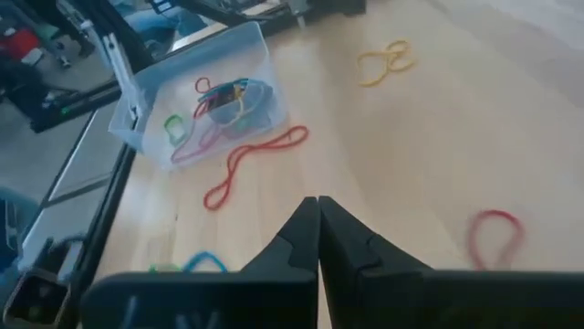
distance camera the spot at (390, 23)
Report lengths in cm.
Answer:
Roughly 42.9 centimeters.
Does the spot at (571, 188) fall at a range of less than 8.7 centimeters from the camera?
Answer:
No.
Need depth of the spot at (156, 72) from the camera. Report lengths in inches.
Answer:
Roughly 21.5 inches.
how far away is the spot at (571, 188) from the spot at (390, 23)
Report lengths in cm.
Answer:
Roughly 32.1 centimeters.
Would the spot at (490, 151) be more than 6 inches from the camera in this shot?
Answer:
Yes.
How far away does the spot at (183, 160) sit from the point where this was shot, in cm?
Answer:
Roughly 37.0 centimeters.
